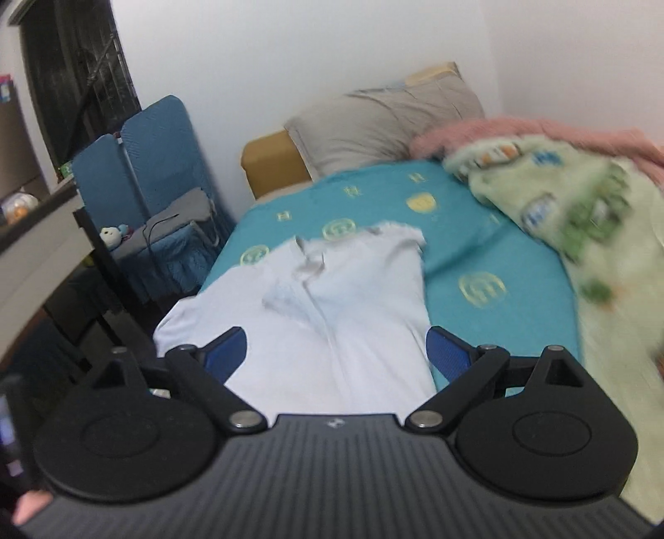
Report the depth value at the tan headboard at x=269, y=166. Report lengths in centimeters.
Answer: 108.8 cm
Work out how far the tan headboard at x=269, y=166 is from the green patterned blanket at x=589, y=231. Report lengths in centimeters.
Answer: 101.9 cm
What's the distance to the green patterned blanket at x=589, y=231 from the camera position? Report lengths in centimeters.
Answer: 33.0 cm
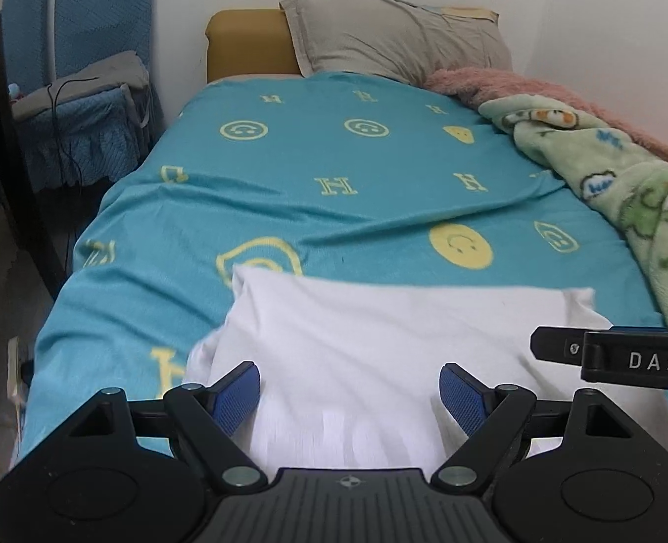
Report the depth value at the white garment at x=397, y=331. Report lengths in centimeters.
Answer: 22.9 cm
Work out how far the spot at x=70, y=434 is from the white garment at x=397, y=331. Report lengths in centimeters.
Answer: 19.4 cm
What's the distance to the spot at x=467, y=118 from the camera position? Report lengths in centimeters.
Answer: 75.4 cm
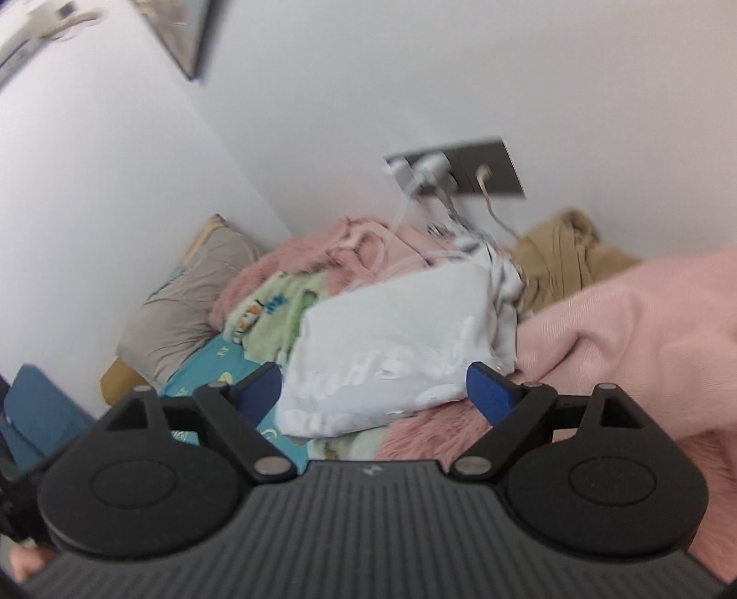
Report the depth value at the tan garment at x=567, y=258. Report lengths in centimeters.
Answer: 29.4 cm
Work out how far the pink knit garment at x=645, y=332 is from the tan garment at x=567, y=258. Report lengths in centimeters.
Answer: 16.7 cm
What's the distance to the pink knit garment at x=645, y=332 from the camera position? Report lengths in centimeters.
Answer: 14.1 cm
